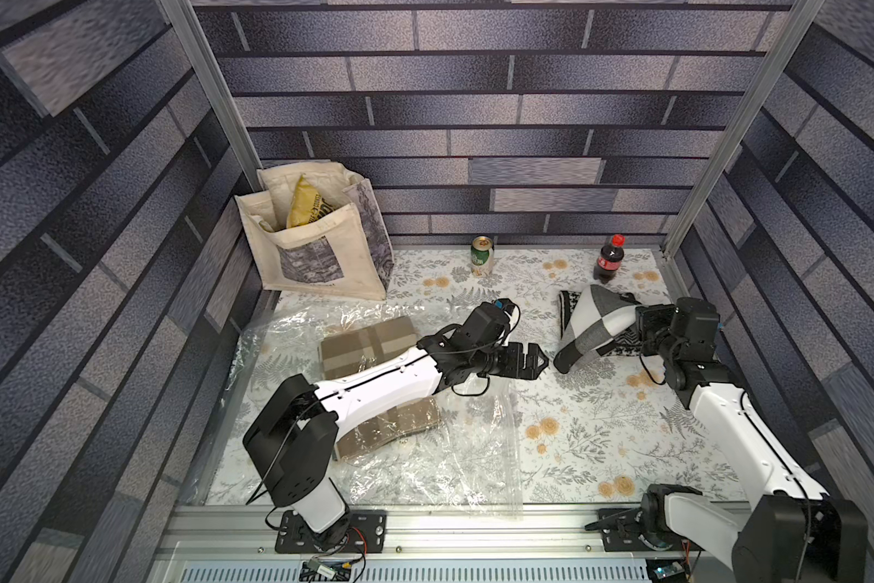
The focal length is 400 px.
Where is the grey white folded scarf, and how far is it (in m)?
(602, 317), 0.894 m
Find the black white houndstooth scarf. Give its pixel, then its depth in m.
(625, 347), 0.985 m
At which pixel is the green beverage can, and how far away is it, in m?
(482, 248), 1.085 m
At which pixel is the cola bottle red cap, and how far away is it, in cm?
(608, 264), 107.7 cm
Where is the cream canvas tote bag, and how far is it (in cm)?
(348, 253), 101.1 cm
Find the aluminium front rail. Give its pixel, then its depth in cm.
(484, 534), 77.7 cm
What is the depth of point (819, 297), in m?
0.746
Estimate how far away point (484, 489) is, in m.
0.803
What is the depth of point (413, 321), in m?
1.048
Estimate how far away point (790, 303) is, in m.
0.814
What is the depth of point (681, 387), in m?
0.608
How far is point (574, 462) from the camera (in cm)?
83.7
